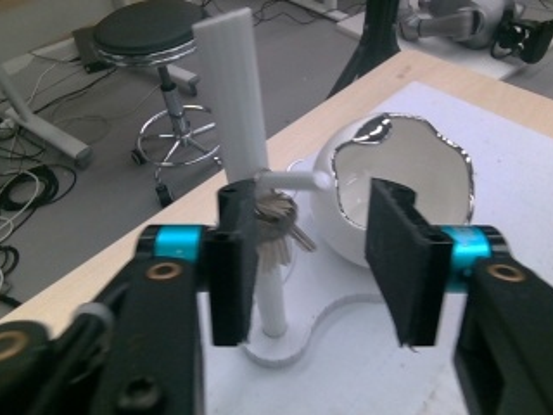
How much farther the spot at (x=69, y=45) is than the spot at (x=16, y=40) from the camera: 0.65 m.
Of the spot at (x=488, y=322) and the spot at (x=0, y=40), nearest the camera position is the spot at (x=488, y=322).
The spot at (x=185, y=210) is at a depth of 0.43 m.
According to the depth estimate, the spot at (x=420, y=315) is 0.08 m from the camera.
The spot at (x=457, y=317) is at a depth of 0.31 m.
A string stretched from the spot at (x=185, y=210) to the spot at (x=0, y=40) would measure 1.44 m.
